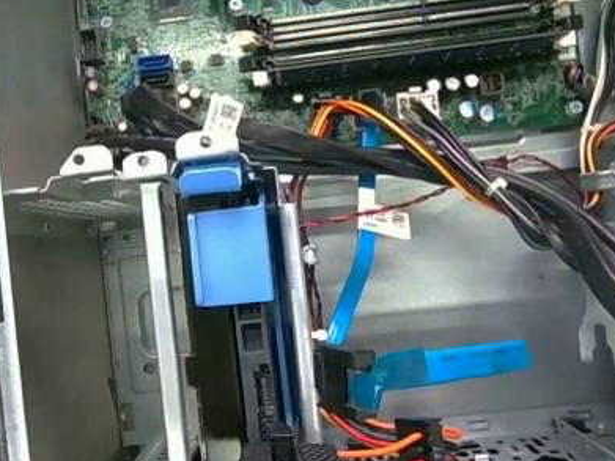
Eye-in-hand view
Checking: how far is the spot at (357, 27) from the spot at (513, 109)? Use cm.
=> 8.5 cm
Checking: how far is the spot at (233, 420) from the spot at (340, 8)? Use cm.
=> 21.8 cm
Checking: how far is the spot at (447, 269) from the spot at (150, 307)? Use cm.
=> 15.5 cm
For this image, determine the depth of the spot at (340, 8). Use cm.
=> 31.3 cm
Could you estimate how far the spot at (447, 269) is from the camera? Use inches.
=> 13.0 in
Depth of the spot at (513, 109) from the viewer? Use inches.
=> 12.3 in
